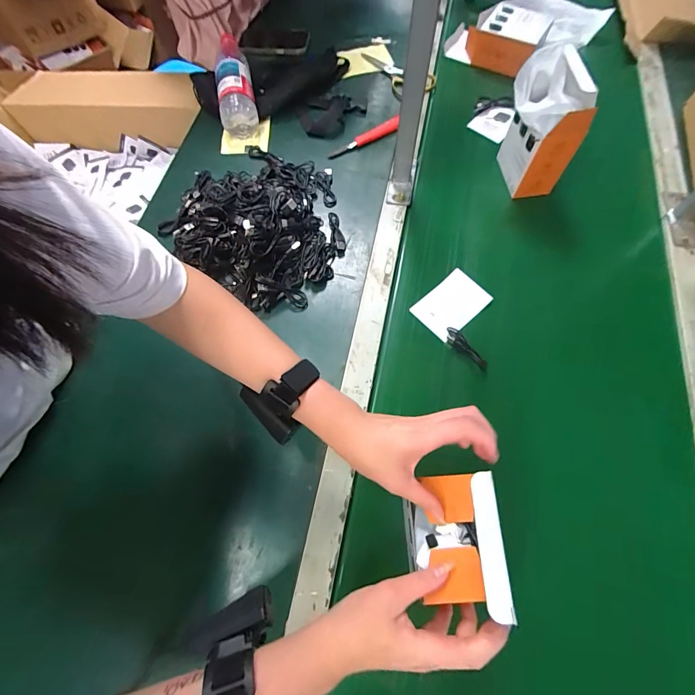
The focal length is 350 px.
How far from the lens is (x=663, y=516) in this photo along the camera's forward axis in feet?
1.476

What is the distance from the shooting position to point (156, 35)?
1.660 m

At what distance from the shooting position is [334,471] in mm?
424

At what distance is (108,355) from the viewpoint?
21.01 inches

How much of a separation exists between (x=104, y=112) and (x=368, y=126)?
0.640 m

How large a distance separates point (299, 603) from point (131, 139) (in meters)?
1.031

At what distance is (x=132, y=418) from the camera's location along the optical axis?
53.1cm

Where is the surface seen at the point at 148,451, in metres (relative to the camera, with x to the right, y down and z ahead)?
(-0.299, 0.156, 0.525)

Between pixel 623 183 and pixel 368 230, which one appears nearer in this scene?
pixel 368 230

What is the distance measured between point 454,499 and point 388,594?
9.6 cm

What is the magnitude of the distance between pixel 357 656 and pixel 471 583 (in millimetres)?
106

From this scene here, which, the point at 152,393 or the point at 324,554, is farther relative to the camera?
the point at 152,393

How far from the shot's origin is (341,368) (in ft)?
1.559

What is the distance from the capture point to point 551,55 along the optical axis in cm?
47.8

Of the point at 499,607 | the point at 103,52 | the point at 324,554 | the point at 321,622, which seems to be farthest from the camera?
the point at 103,52

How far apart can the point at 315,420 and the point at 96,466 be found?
38.5 cm

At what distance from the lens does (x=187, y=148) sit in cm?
65.3

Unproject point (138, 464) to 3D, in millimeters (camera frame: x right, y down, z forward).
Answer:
(-308, 172, 514)

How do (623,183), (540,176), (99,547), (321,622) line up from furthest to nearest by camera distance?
1. (623,183)
2. (540,176)
3. (99,547)
4. (321,622)

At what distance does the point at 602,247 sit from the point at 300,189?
0.548m

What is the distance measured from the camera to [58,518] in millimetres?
452

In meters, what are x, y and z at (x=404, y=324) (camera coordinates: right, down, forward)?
(0.082, -0.033, 0.502)

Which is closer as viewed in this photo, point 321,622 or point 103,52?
point 321,622
